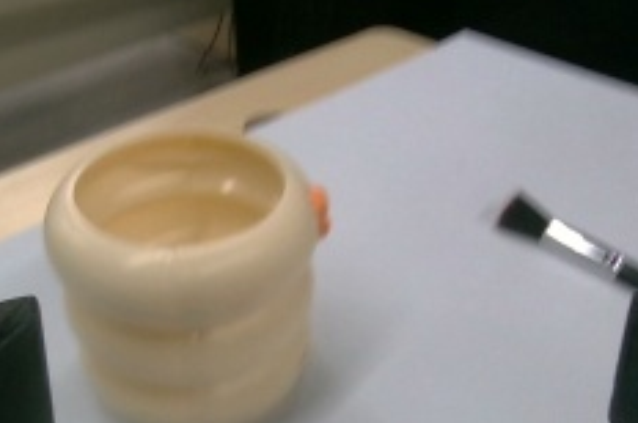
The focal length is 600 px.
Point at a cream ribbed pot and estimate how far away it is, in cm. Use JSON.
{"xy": [177, 284], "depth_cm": 19.2}
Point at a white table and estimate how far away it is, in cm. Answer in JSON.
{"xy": [457, 402], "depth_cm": 26.9}
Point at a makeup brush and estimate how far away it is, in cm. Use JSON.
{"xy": [587, 251], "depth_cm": 34.2}
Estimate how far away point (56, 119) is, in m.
1.747
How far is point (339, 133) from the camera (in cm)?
44.6
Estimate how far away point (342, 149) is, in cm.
42.8
